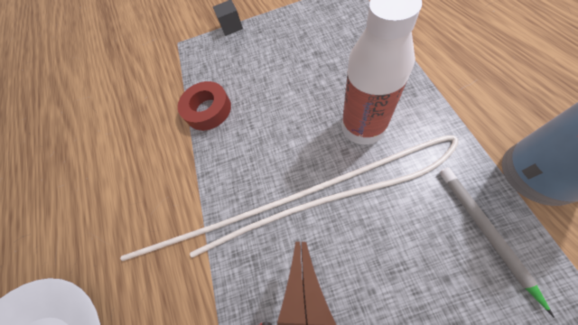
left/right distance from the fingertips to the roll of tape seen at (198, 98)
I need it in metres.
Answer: 0.128 m to the left.
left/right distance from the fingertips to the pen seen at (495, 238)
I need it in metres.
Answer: 0.162 m to the right.
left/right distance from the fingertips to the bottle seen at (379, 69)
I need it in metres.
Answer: 0.055 m to the right.
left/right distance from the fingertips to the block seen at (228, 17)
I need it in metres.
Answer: 0.100 m to the left.
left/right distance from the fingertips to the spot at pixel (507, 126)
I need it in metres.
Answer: 0.213 m to the right.
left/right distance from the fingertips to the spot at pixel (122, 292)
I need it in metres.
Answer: 0.170 m to the left.
